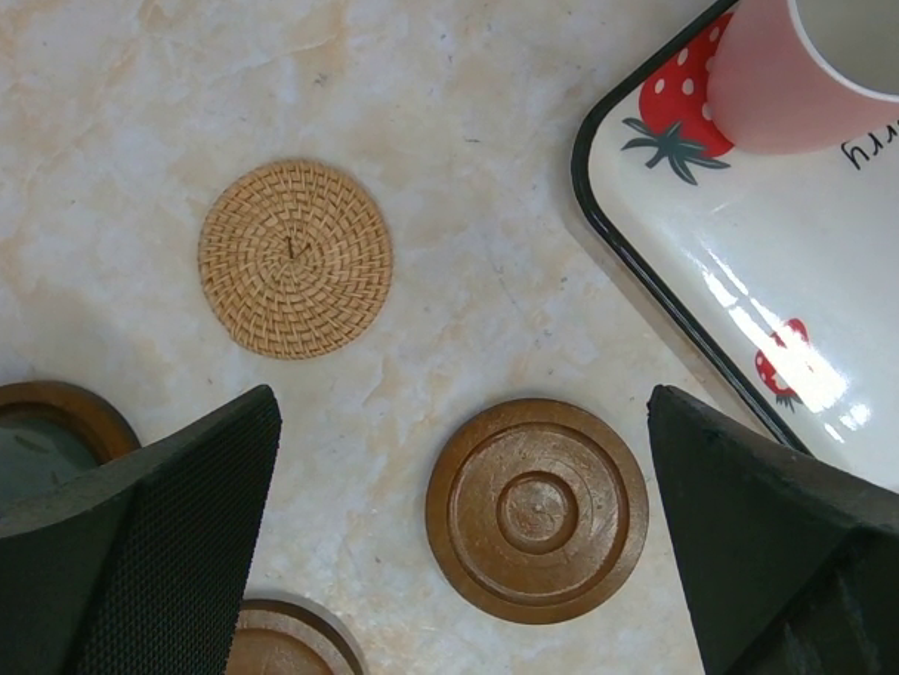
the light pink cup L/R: right
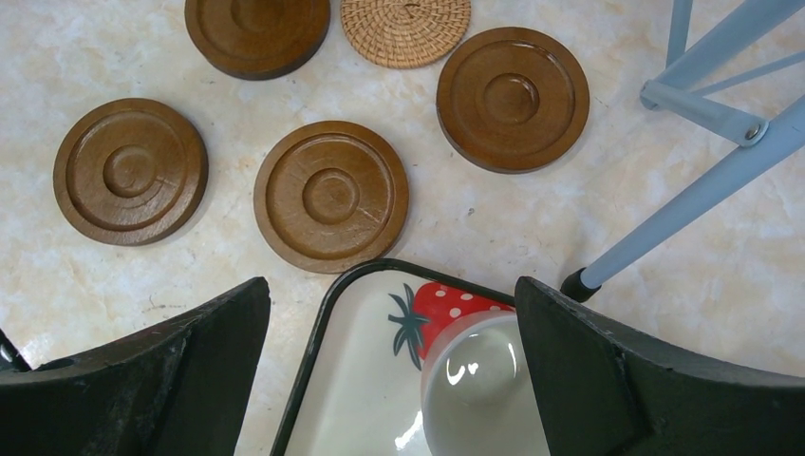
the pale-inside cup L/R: right
